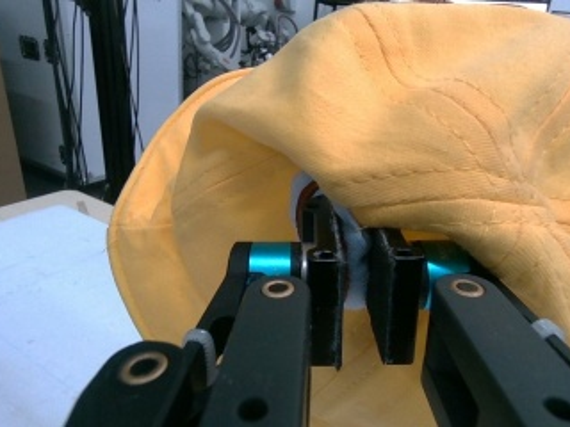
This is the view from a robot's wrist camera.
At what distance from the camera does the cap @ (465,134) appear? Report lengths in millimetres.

85

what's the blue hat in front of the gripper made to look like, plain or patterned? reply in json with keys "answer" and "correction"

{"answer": "plain", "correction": "the hat is yellow-orange, not blue"}

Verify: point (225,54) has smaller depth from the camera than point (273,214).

no

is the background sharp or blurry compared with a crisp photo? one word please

blurry

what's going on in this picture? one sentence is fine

a black two-jaw gripper with teal parts is reaching into a yellow-orange fabric hat and holding something whitish, with a pale table off to the left.

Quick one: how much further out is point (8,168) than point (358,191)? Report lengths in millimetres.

1635

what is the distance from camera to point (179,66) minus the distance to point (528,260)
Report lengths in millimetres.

2275

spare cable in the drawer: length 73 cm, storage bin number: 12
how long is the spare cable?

the spare cable is 73 cm long.

